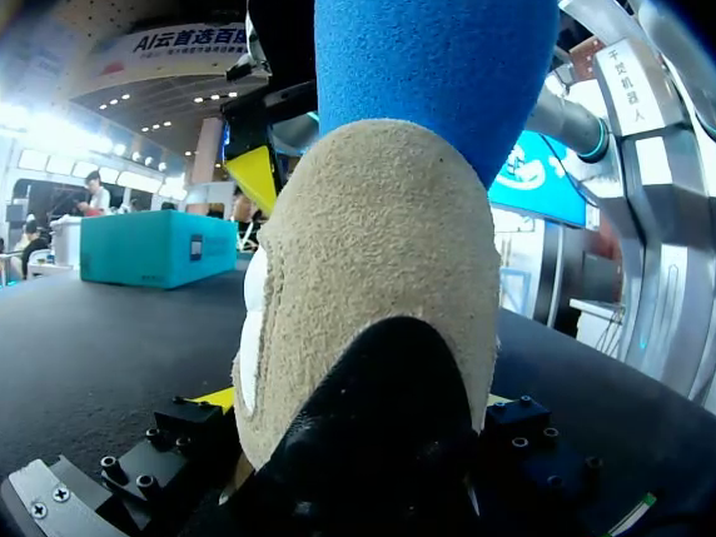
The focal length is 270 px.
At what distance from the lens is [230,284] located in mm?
482

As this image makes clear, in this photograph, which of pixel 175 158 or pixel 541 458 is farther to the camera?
pixel 175 158

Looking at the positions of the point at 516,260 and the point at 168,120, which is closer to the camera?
the point at 516,260

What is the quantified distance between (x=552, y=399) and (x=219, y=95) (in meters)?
8.060

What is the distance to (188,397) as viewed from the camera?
0.122 meters

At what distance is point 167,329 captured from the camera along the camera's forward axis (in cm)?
21.5

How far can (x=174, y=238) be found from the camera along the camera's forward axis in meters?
0.385

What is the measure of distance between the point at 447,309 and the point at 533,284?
7.376 ft

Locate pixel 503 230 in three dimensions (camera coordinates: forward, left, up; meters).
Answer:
(3.498, -2.163, 0.588)

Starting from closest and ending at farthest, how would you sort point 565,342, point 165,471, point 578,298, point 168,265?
1. point 165,471
2. point 565,342
3. point 168,265
4. point 578,298

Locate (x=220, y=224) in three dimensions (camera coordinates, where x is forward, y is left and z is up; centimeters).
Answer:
(59.5, 34.1, 11.4)

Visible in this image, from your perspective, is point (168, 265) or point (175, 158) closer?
point (168, 265)

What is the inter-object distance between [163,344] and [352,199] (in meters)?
0.225

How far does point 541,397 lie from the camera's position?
147 millimetres

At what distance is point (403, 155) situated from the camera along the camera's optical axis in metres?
0.059

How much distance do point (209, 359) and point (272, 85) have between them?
0.655 feet

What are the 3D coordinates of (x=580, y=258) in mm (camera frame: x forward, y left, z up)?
(1555, -1761, 117)

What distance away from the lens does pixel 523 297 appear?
2116 millimetres

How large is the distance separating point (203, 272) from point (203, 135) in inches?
278.94

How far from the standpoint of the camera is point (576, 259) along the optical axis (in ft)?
5.125

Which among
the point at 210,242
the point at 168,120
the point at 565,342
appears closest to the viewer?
the point at 565,342

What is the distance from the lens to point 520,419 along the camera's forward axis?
2.35 inches

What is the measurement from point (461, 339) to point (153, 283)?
503 millimetres
